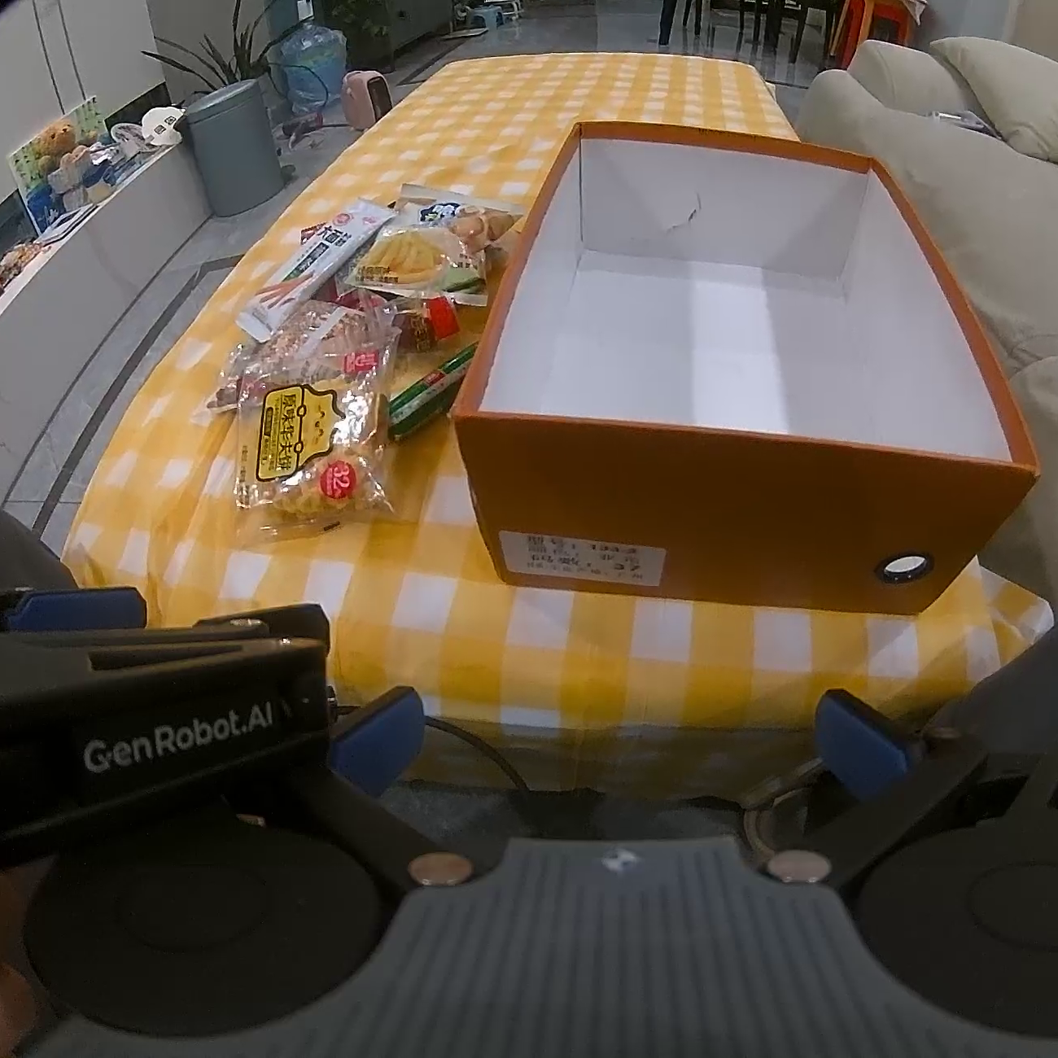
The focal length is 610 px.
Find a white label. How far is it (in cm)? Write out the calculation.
Pixel: (529, 553)
Edges: (502, 550), (662, 568)
Span in pixels = √((662 - 502)² + (568 - 550)²) = 161 px
True span ≈ 7.8 cm
Distance = focal length · true span / span in pixels = 610 · 7.8 / 161 = 29.6 cm
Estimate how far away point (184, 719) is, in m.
0.070
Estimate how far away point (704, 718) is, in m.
0.296
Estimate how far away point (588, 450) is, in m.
0.224
